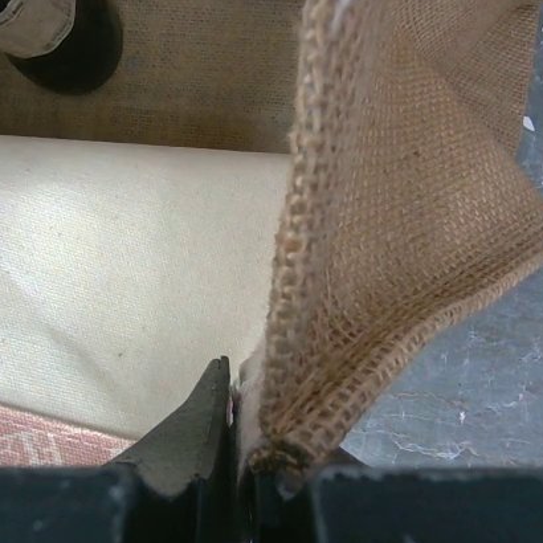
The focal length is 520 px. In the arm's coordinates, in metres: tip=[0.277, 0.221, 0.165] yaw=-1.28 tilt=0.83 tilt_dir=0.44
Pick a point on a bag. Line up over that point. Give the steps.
Bag: pixel (390, 197)
Going straight down, the gripper lands at: (281, 330)
Gap right in the picture ≈ 0.037 m
Gap up in the picture ≈ 0.044 m
Picture right, in the arm's axes = (cos(yaw), sin(yaw)) = (cos(-1.28), sin(-1.28)) = (0.287, -0.958)
Picture up, in the arm's axes = (-sin(yaw), cos(yaw)) = (0.958, 0.287)
Move = gap right * picture right + gap up * picture up = 0.037 * (0.287, -0.958) + 0.044 * (0.958, 0.287) = (0.053, -0.023) m
Goal = tip + move = (0.277, 0.221) + (0.053, -0.023) = (0.330, 0.198) m
Distance to move = sqrt(0.053^2 + (-0.023)^2) = 0.058 m
Lined up before the move (within 0.02 m)? 0.058 >= 0.02, so no
